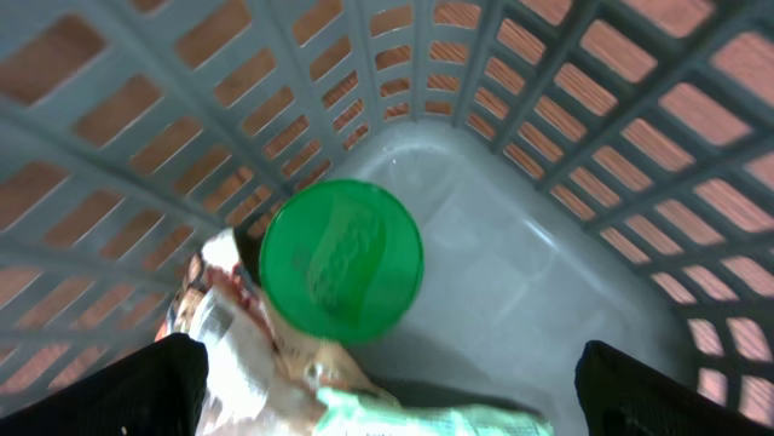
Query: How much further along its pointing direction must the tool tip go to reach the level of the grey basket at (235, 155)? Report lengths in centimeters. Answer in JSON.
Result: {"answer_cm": 9.1}
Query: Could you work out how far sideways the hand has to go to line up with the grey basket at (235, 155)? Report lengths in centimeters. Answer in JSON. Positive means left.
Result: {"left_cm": 6.5}
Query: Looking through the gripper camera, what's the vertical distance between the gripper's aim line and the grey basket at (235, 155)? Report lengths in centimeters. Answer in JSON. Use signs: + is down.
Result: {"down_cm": -2.3}
